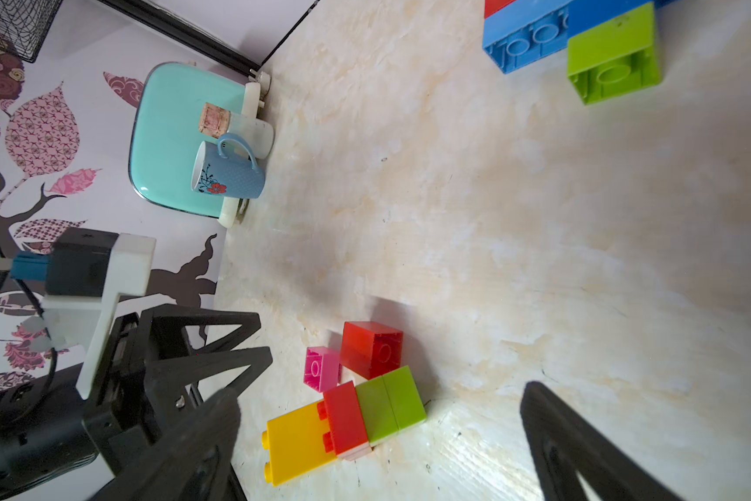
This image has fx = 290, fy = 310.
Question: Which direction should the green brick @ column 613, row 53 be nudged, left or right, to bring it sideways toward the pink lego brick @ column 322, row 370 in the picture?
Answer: left

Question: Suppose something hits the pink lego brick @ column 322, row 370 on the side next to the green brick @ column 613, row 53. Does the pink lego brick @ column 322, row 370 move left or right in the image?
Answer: left

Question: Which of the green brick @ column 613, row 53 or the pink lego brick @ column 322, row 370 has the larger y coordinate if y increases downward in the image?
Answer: the pink lego brick

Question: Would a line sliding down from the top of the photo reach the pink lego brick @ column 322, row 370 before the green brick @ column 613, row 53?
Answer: no

